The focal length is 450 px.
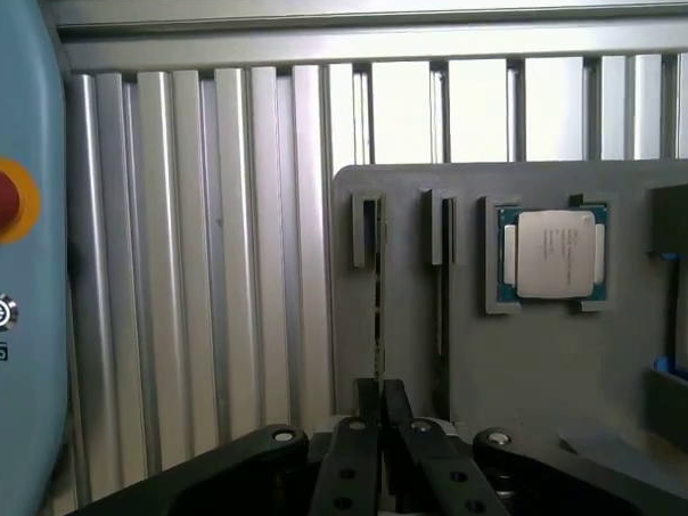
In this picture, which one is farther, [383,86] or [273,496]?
[383,86]

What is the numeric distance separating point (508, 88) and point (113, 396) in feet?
0.88

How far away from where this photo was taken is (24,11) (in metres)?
0.19

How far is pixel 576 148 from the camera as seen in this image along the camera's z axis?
0.23 m

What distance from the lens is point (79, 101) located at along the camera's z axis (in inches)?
9.11

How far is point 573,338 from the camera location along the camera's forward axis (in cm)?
23.1

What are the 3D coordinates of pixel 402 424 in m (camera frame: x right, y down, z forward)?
(0.015, 0.043, 0.114)

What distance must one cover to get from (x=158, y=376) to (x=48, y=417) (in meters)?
0.05

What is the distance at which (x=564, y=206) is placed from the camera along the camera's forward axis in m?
0.23

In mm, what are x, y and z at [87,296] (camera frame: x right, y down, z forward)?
(-137, 21, 236)

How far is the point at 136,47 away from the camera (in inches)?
9.12

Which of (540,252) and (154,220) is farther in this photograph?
(154,220)

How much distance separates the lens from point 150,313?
23.9 centimetres

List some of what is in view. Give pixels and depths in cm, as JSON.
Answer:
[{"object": "grey holder plate", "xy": [523, 375], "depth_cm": 23.2}, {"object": "pale blue casing", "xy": [16, 101], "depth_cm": 19.0}, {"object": "processor chip", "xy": [553, 253], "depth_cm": 21.5}, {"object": "ribbed aluminium table", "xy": [204, 272], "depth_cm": 23.7}]

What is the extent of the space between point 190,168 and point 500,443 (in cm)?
19.9

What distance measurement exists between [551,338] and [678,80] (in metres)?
0.15

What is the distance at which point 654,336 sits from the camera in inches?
9.09

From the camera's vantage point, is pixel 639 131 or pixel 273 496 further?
pixel 639 131
